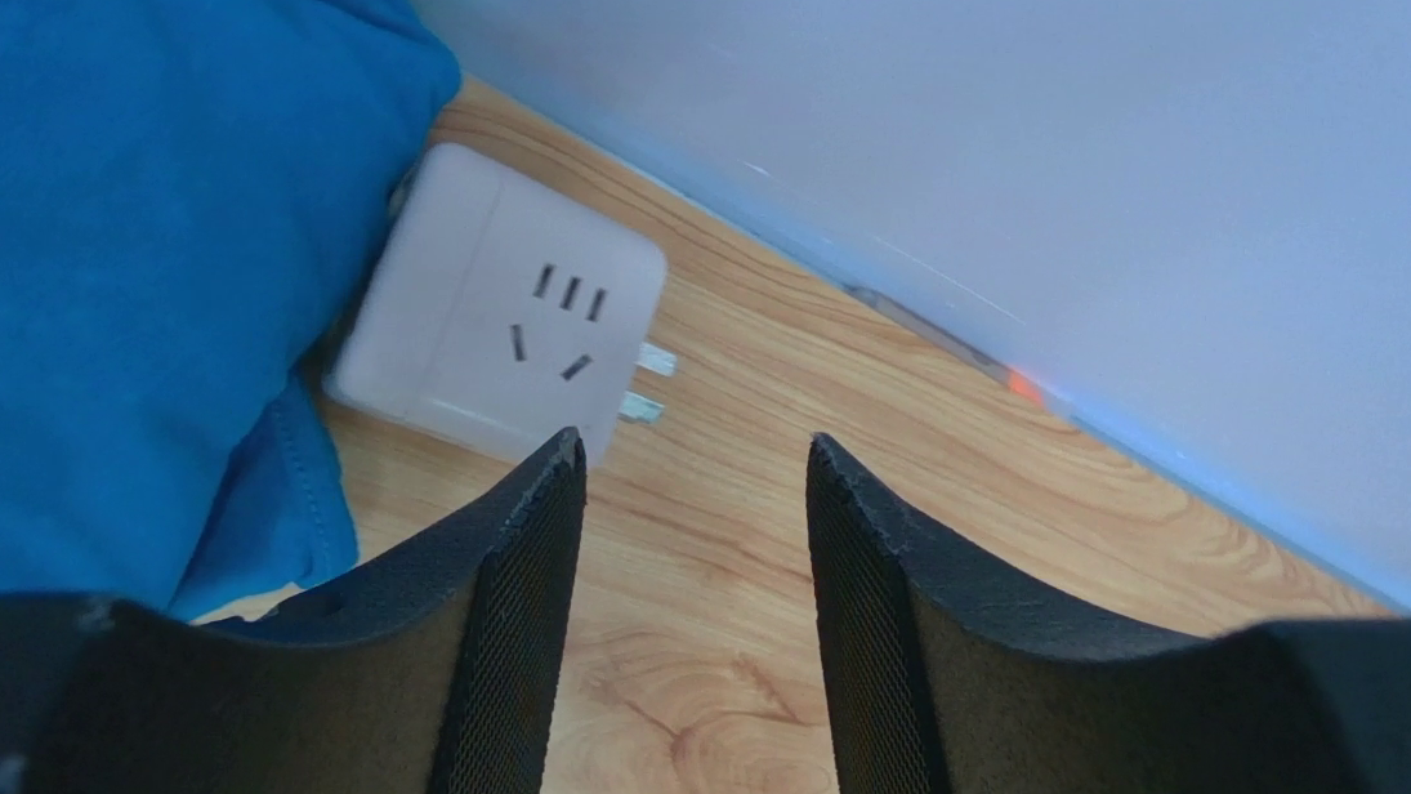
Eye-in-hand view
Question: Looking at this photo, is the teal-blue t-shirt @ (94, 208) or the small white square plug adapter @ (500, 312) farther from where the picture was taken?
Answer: The small white square plug adapter is more distant.

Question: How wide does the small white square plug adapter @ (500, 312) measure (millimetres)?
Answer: 66mm or so.

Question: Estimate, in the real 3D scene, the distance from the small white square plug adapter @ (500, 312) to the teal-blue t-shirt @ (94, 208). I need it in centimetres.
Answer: Best guess: 8.1cm.

